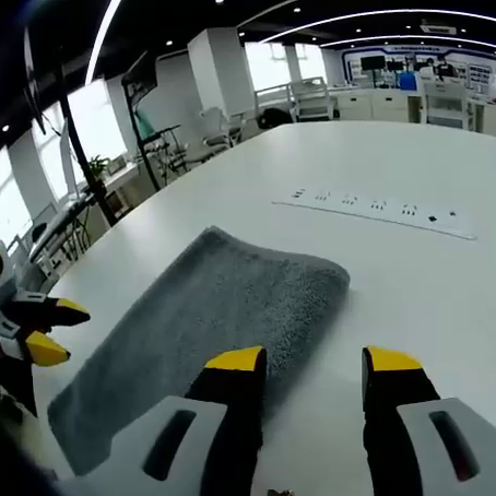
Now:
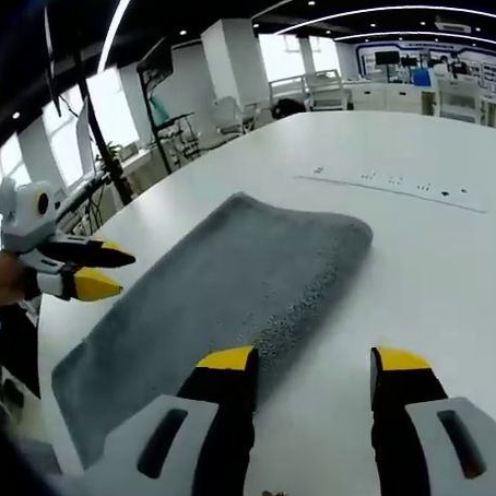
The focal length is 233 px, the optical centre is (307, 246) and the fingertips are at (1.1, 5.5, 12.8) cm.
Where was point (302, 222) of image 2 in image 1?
[275, 263]
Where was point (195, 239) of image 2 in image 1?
[168, 281]
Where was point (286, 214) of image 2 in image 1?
[260, 253]
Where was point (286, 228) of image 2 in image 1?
[260, 270]
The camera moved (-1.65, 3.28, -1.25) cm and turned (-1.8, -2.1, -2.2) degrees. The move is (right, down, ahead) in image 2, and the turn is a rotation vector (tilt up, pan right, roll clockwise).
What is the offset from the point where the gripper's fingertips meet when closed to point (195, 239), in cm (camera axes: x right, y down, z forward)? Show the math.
In image 1: (168, 281)
Lens distortion: too large to triangulate
Depth by eye ~ 23.6 cm
Right of the camera ~ -12.4 cm
Down from the camera ~ -0.8 cm
From the fingertips = (right, down, depth) - fingertips = (-12.4, -0.8, 23.6) - (1.1, 5.5, 12.8) = (-13.5, -6.3, 10.8) cm
Between the fingers? no
